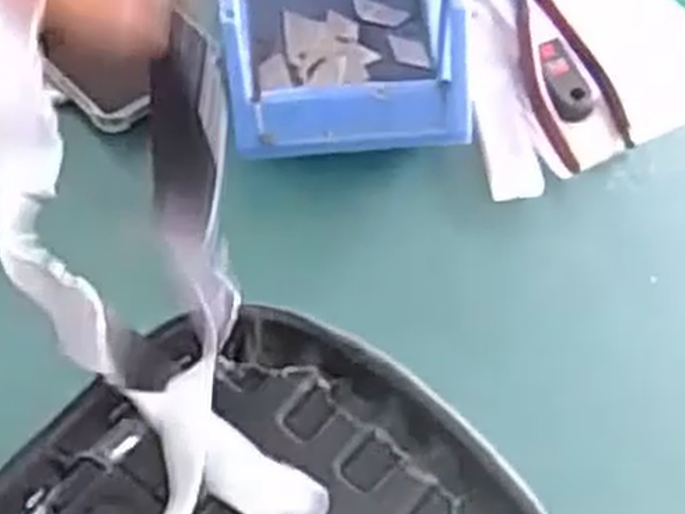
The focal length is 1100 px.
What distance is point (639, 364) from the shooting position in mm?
525

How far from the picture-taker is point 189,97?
0.382m

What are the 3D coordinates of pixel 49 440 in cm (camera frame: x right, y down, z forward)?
(-10.4, 6.6, 39.9)

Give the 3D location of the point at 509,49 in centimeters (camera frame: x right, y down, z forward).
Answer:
(9.4, -11.7, 61.7)

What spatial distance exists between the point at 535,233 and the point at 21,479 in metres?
0.286

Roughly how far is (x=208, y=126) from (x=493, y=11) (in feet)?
0.863

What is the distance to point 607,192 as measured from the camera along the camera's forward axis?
0.572 metres

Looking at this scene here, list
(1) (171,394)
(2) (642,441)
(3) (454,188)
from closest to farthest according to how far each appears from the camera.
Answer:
(1) (171,394)
(2) (642,441)
(3) (454,188)

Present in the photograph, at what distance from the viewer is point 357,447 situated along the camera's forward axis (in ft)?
1.321

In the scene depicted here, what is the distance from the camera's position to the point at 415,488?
392mm

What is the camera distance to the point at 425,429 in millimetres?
396

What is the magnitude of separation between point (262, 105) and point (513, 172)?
0.450ft

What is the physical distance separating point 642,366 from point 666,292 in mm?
42

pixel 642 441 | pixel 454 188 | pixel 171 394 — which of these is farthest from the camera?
pixel 454 188

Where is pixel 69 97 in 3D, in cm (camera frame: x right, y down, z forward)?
(-14.2, -8.3, 58.7)

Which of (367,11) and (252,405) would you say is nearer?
(252,405)

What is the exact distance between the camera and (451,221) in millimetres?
571

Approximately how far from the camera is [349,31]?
2.051 feet

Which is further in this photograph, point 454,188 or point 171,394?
point 454,188

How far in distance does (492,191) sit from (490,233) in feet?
0.086

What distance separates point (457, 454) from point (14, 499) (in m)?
0.158

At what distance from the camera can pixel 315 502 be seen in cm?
36.9
